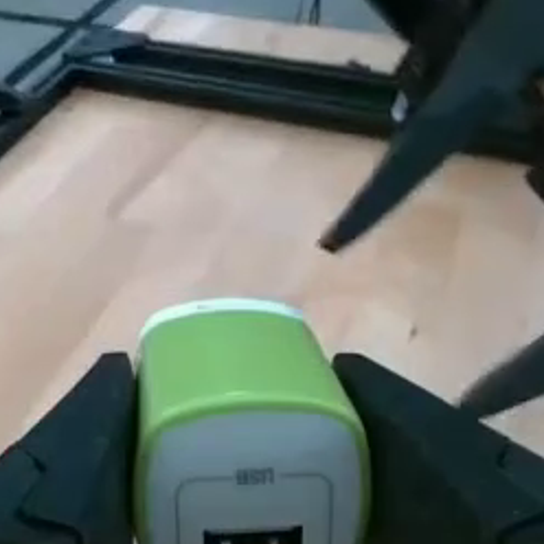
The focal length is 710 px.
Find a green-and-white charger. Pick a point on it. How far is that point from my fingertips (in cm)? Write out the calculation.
Where the fingertips would meet: pixel (234, 379), depth ≈ 11.0 cm
Green-and-white charger: pixel (253, 442), depth ≈ 8.0 cm
Ahead = object depth - fingertip depth = 8.0 - 11.0 = -3.0 cm
Right of the fingertips ≈ -0.1 cm
Down from the fingertips ≈ 0.2 cm
Straight-line distance = sqrt(ahead^2 + right^2 + down^2) = sqrt((-3.0)^2 + (-0.1)^2 + 0.2^2) = 3.0 cm
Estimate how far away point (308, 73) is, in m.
0.585
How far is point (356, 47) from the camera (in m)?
0.626
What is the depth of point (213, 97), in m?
0.581
